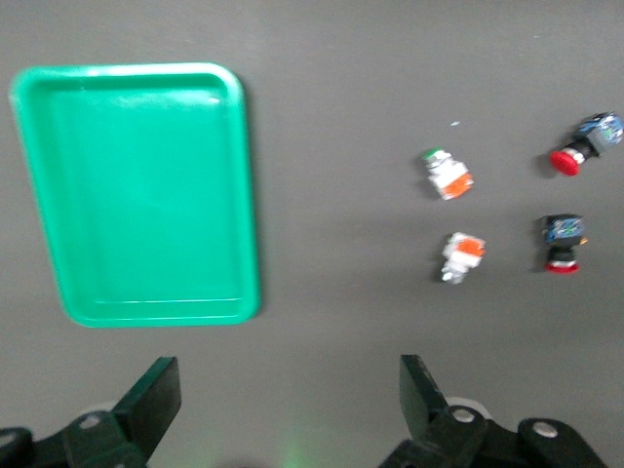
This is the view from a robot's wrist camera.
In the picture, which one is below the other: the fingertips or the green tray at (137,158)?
the fingertips

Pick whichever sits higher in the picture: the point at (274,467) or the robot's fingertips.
the robot's fingertips

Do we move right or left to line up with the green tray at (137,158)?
left

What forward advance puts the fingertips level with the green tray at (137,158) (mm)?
about 327mm

